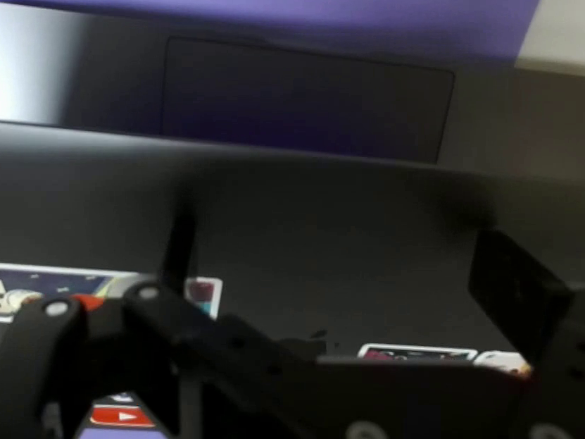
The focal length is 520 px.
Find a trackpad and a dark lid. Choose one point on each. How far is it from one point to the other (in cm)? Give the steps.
Trackpad: pixel (305, 98), depth ≈ 24.5 cm
Dark lid: pixel (322, 213), depth ≈ 15.2 cm
Gap in the image plane ≈ 5.0 cm
Depth gap = 24.5 - 15.2 = 9.3 cm
Straight-line distance = √(gap in the image plane² + depth gap²) = √(5.0² + 9.3²) = 10.6 cm
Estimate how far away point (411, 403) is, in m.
0.086
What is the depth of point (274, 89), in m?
0.243
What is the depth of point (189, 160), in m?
0.140
